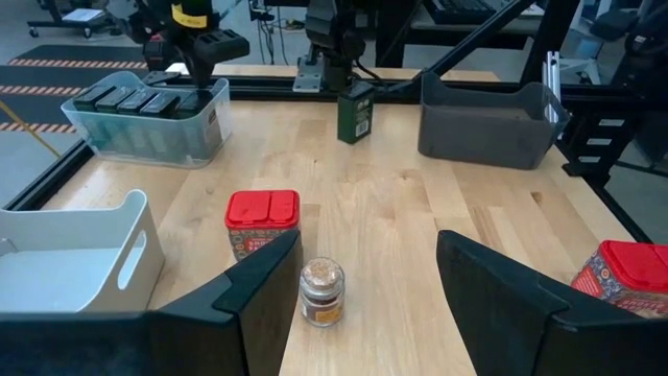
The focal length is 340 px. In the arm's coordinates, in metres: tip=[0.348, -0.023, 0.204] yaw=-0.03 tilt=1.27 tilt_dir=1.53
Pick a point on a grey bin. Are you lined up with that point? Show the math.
Grey bin: pixel (487, 128)
Where the gripper would land, going straight down: below the picture
Offset right in the picture ≈ 0.200 m
Offset up in the picture ≈ 0.344 m
Picture right, in the arm's axes = (cos(yaw), sin(yaw)) = (cos(-0.03), sin(-0.03)) = (1.000, -0.030)
Picture up, in the arm's axes = (-sin(yaw), cos(yaw)) = (0.030, 1.000)
Move = offset right * picture right + offset up * picture up = 0.200 * (1.000, -0.030) + 0.344 * (0.030, 1.000) = (0.210, 0.338) m
Target = tip + move = (0.348, -0.023) + (0.210, 0.338) = (0.558, 0.315) m
Distance to move = sqrt(0.210^2 + 0.338^2) = 0.398 m
Lined up (within 0.02 m)? 0.398 >= 0.02, so no
